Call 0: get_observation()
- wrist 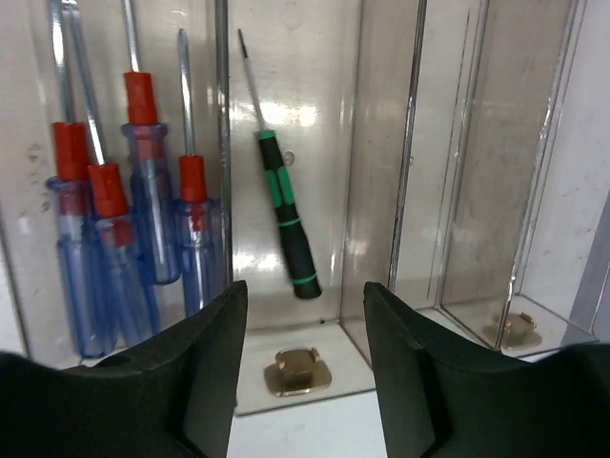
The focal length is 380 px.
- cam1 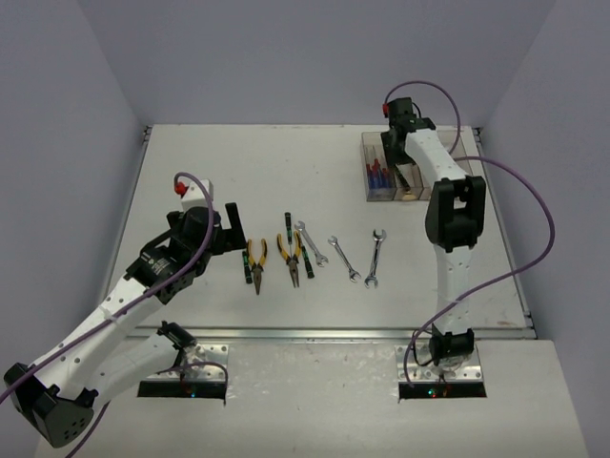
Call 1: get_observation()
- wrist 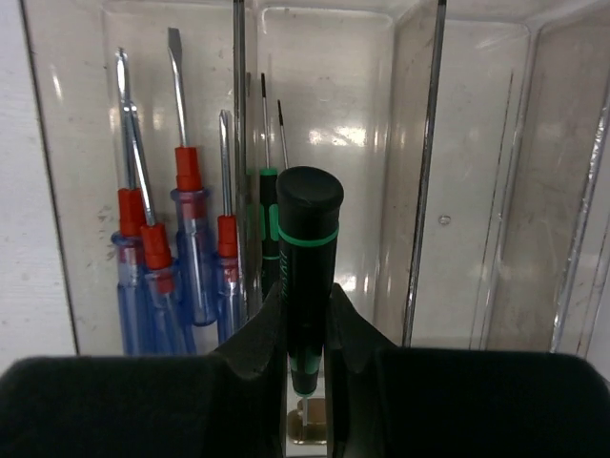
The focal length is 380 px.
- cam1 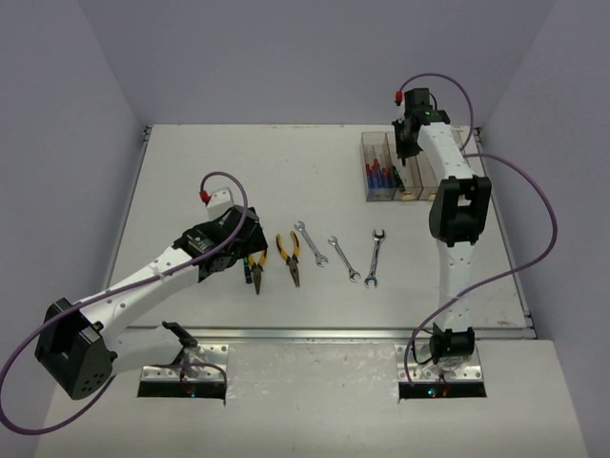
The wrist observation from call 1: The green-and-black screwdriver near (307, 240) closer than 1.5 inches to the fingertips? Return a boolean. false
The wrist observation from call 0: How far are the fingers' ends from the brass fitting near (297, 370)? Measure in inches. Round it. 3
